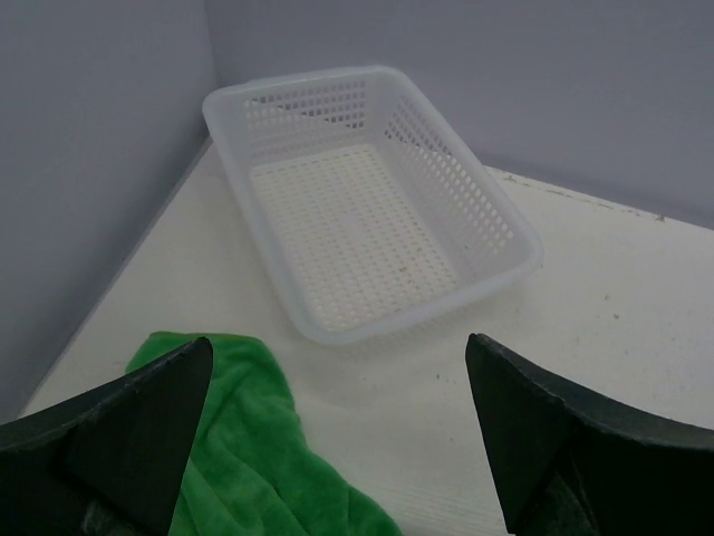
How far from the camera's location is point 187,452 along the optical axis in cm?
12.5

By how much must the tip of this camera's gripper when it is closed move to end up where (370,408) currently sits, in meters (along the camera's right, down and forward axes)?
(0.015, 0.109, 0.276)

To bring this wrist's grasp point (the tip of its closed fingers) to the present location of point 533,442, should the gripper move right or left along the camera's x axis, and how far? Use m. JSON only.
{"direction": "right", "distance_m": 0.046}

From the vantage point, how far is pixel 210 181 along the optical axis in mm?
557

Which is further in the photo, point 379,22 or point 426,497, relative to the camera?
point 379,22

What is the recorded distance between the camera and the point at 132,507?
0.310ft

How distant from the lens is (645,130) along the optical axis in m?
0.561

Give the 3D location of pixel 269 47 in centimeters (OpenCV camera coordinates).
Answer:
(-13.0, -30.7, 59.3)

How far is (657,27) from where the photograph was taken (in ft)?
1.534

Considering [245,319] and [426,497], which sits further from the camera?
[245,319]

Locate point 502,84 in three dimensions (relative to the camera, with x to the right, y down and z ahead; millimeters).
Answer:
(179, -242, 558)

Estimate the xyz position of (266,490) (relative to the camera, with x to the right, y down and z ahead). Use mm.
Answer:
(-80, 179, 353)

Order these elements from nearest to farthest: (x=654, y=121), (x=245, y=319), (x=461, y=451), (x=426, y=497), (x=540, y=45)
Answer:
(x=426, y=497), (x=461, y=451), (x=245, y=319), (x=540, y=45), (x=654, y=121)

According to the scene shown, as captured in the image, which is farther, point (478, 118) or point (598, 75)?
point (478, 118)

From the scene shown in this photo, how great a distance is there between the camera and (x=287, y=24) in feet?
1.840

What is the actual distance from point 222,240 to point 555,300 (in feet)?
1.328

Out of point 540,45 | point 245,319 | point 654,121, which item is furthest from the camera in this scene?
point 654,121

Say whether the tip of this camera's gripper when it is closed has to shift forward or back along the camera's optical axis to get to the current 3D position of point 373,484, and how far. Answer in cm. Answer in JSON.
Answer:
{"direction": "forward", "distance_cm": 23.8}

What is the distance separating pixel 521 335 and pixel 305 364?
0.805 ft

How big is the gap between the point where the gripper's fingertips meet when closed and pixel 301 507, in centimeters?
26.7

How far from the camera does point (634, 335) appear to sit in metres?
0.513

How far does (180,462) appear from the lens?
0.393 feet

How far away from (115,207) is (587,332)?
0.567 meters

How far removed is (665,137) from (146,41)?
0.644 metres

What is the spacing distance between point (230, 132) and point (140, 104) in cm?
10.1

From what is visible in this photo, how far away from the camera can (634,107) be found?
54.2cm

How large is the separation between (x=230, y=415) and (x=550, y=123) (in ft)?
1.757
